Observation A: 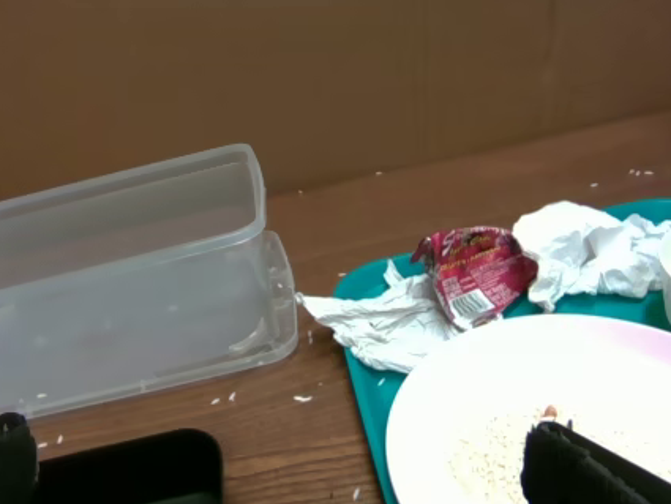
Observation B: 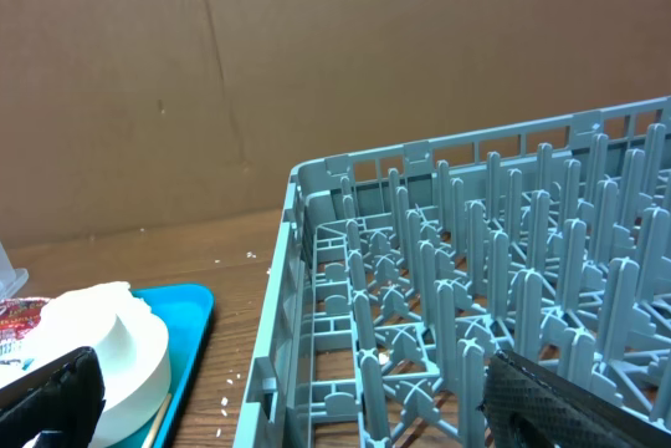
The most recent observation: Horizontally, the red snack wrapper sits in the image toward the left.
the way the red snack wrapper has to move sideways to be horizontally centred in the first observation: left.
